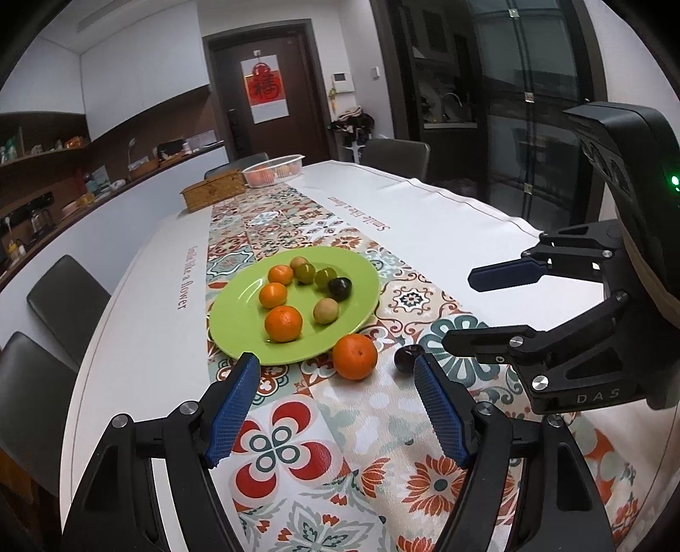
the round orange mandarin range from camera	8 inches.
